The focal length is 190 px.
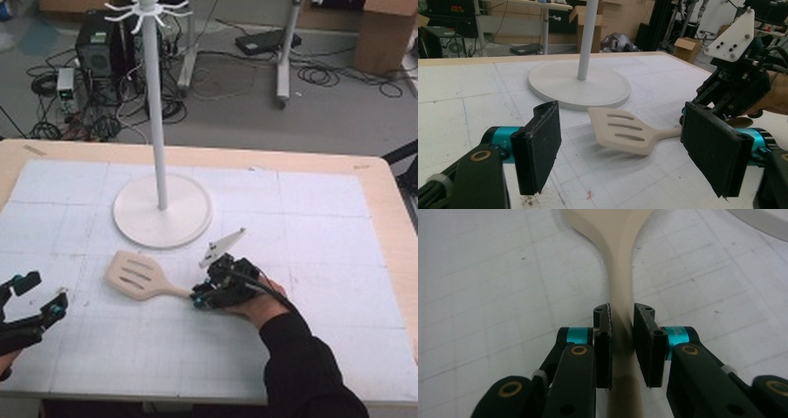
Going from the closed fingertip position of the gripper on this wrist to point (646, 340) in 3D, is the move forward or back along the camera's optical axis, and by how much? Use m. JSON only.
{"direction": "back", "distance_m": 0.036}

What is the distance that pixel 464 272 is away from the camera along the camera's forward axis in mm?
151

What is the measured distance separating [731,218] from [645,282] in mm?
80

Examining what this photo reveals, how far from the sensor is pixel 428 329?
13.7 centimetres

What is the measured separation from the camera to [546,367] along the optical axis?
0.071 m

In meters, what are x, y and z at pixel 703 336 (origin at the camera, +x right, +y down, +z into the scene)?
(0.058, 0.014, 0.110)

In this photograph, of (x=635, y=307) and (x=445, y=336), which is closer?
(x=635, y=307)

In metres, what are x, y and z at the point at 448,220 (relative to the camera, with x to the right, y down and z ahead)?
(-0.143, -0.086, 0.175)

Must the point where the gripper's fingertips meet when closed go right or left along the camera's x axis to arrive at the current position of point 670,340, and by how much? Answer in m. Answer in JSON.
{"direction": "right", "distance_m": 0.018}

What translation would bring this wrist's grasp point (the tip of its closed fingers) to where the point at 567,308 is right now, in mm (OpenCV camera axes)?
(-32, -10, 15)

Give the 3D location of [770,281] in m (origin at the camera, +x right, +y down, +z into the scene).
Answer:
(0.103, -0.019, 0.115)

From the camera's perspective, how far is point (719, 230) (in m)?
0.132

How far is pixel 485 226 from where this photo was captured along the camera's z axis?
6.52 inches

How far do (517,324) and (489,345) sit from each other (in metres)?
0.023

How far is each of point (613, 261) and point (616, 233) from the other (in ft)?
0.074

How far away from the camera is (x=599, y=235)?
0.409 feet

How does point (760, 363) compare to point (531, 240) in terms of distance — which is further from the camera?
point (531, 240)

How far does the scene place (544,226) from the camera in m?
0.156

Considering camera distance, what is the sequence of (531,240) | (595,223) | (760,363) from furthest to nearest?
(531,240)
(595,223)
(760,363)

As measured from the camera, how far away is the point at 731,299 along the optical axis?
11.5 cm

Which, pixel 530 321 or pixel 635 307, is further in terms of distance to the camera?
pixel 530 321

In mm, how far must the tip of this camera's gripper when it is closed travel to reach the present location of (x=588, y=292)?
32

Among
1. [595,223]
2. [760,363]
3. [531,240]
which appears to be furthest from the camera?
[531,240]

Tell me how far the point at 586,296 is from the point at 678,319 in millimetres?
60

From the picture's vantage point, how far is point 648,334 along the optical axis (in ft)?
0.240

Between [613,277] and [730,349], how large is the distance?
0.076 metres

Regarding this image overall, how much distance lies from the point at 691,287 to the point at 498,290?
135 mm
